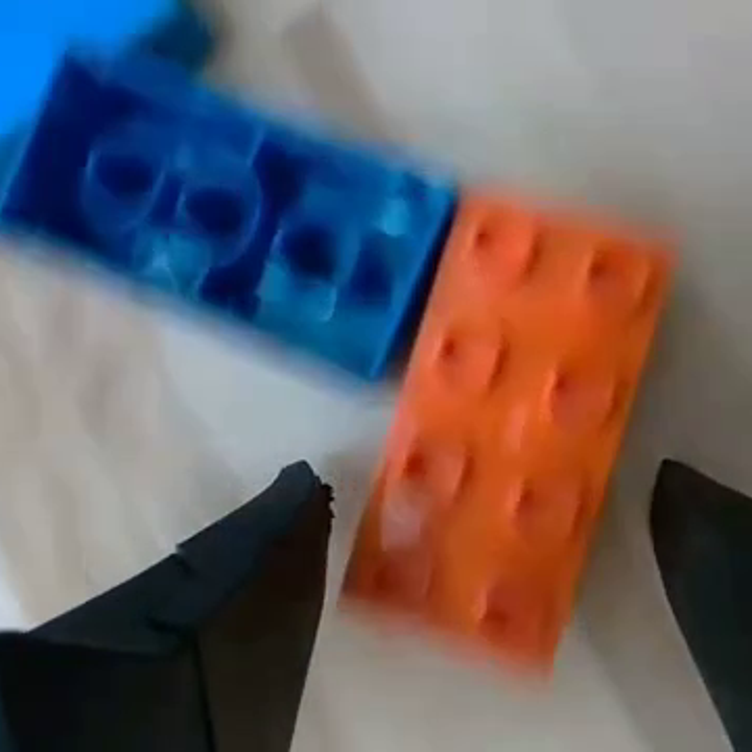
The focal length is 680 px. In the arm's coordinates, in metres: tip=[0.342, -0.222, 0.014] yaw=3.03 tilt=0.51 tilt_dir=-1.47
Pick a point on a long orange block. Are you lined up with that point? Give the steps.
Long orange block: at (533, 343)
Going straight down, the gripper lands at: (488, 500)
Offset right in the image ≈ 0.008 m
Offset up in the image ≈ 0.022 m
Image right, in the arm's axes = (cos(yaw), sin(yaw)) = (cos(3.03), sin(3.03)) = (-0.994, 0.111)
Image up, in the arm's axes = (-sin(yaw), cos(yaw)) = (-0.111, -0.994)
Move = offset right × image right + offset up × image up = 0.008 × (-0.994, 0.111) + 0.022 × (-0.111, -0.994) = (-0.010, -0.021) m
Target = tip + move = (0.342, -0.222) + (-0.010, -0.021) = (0.332, -0.243) m
Length of the move = √((-0.010)² + (-0.021)²) = 0.023 m
Lined up (within 0.02 m)? 0.023 ≥ 0.02, so no
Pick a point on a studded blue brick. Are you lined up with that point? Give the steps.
Studded blue brick: at (274, 226)
Going straight down, the gripper lands at: (488, 500)
Offset right in the image ≈ -0.029 m
Offset up in the image ≈ 0.040 m
Image right, in the arm's axes = (cos(yaw), sin(yaw)) = (cos(3.03), sin(3.03)) = (-0.994, 0.111)
Image up, in the arm's axes = (-sin(yaw), cos(yaw)) = (-0.111, -0.994)
Move = offset right × image right + offset up × image up = -0.029 × (-0.994, 0.111) + 0.040 × (-0.111, -0.994) = (0.024, -0.043) m
Target = tip + move = (0.342, -0.222) + (0.024, -0.043) = (0.366, -0.265) m
Length of the move = √(0.024² + (-0.043)²) = 0.049 m
Lined up (within 0.02 m)? 0.049 ≥ 0.02, so no
